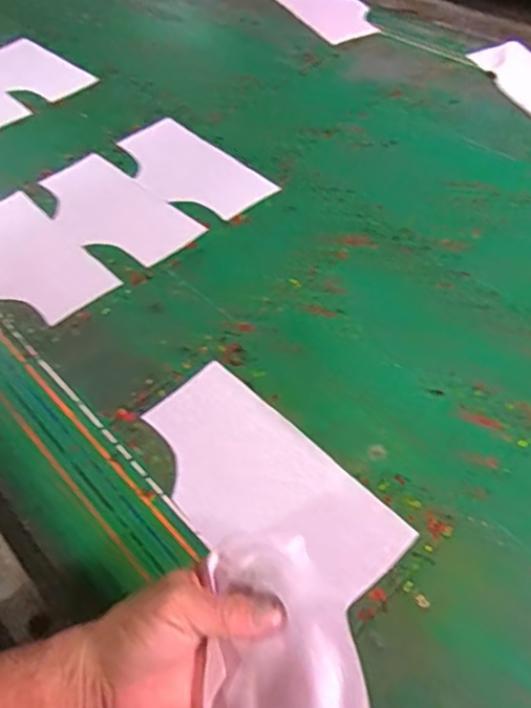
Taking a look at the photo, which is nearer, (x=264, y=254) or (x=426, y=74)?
(x=264, y=254)

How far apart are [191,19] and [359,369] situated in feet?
3.826

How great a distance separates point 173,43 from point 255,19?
0.213m

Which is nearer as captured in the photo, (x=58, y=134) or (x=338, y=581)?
(x=338, y=581)

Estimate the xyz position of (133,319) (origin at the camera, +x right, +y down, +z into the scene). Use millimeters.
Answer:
(-176, -47, 828)

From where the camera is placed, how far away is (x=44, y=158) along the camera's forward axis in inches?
49.78

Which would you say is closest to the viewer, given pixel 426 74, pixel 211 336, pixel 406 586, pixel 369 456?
pixel 406 586

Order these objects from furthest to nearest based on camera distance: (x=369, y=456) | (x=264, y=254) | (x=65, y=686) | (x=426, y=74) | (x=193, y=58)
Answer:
(x=193, y=58) > (x=426, y=74) > (x=264, y=254) > (x=369, y=456) > (x=65, y=686)

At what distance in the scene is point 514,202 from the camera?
3.052 feet

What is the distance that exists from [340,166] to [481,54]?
510 millimetres

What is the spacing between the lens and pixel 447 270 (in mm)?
851

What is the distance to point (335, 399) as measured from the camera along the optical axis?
73.3cm

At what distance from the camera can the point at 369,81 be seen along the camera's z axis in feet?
3.893

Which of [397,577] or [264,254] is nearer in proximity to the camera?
[397,577]

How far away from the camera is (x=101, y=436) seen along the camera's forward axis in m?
0.721

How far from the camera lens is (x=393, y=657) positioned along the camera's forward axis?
0.548m

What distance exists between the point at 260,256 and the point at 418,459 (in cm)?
37.5

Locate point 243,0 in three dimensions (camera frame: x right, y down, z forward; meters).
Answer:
(-0.053, -0.864, 1.480)

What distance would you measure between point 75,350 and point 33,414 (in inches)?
4.05

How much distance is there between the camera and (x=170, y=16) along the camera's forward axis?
60.32 inches

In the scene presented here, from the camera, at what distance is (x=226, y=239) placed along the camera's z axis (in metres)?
0.924

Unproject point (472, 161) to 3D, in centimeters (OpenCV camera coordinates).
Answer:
(34.2, -31.9, 100.8)

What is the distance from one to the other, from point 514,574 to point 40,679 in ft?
1.390
